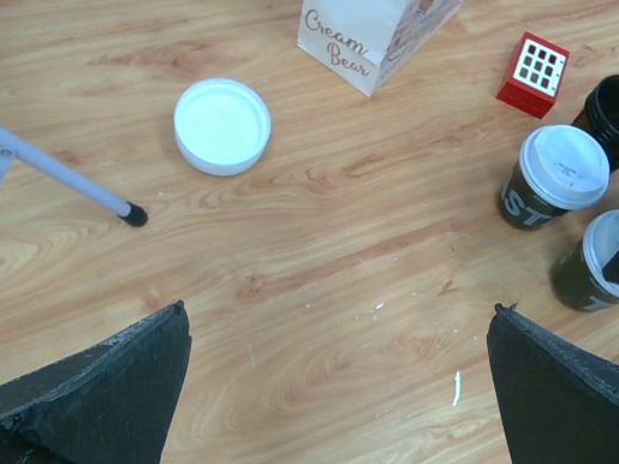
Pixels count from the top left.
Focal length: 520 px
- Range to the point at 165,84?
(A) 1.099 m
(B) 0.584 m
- (B)
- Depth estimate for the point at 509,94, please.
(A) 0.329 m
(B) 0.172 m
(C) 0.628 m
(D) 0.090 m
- (C)
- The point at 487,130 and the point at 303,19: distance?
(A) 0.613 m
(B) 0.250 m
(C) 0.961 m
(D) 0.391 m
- (B)
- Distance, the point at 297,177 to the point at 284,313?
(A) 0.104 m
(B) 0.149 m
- (B)
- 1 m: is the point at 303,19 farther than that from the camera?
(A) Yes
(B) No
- (B)
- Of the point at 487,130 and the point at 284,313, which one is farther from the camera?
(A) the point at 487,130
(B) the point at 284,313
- (A)
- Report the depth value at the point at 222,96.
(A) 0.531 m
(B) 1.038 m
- (A)
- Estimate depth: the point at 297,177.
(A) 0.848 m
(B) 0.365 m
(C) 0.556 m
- (C)
